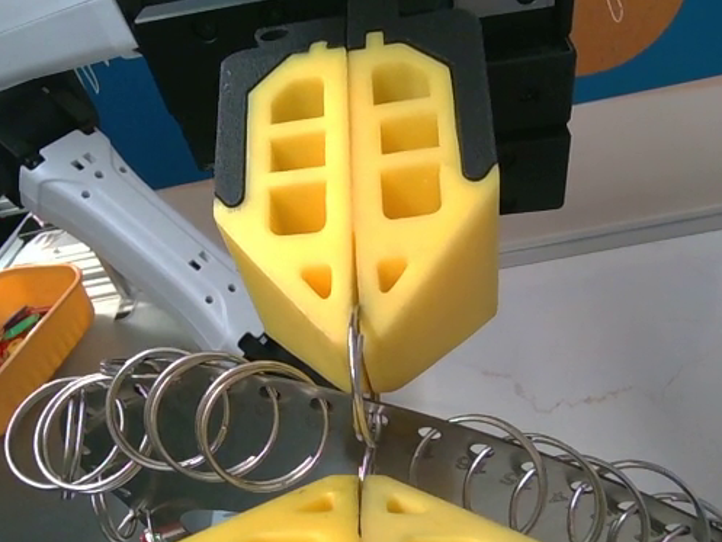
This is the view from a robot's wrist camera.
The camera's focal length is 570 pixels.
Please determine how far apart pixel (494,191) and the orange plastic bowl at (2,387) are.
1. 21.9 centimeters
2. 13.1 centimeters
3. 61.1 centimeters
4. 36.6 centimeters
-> 3.
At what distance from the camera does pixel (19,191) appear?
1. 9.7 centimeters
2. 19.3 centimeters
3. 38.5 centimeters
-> 3.
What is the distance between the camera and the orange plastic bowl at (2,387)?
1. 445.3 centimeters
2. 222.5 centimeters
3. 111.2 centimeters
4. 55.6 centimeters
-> 4.
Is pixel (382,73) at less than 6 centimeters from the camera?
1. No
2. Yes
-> 1.
